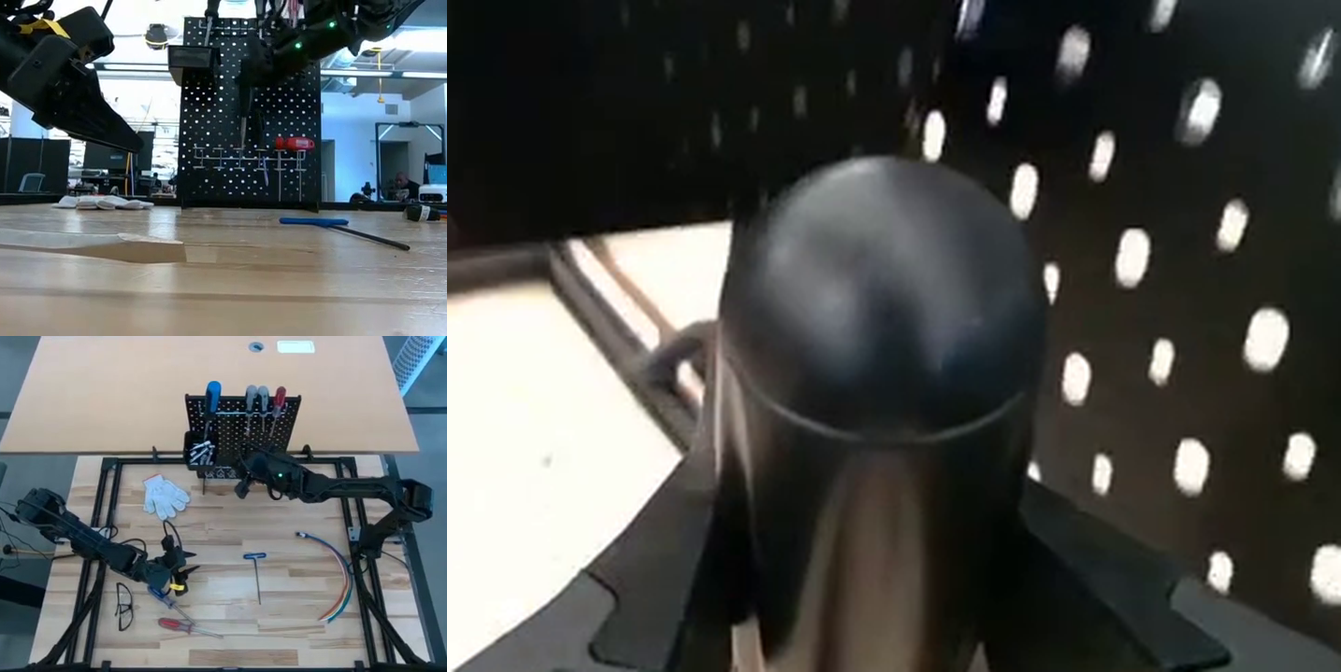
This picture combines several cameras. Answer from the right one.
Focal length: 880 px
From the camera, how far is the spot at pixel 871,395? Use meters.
It's about 0.073 meters away.
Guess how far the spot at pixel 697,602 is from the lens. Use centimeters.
Estimated at 6.9 centimeters.
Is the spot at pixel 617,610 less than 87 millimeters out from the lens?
yep
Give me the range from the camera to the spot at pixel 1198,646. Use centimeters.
The camera is 6.6 centimeters from the spot at pixel 1198,646.
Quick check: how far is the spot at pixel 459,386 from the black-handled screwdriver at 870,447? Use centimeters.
Around 45.1 centimeters.
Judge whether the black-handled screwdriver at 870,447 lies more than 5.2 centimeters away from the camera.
yep
